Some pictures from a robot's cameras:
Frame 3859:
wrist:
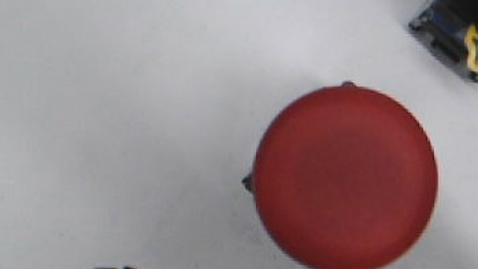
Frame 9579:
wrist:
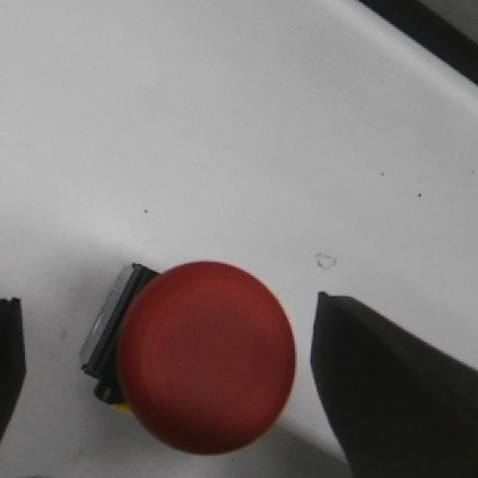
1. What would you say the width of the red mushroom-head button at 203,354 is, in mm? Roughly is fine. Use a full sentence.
A grasp on the red mushroom-head button at 203,354 requires a jaw opening of about 39 mm.
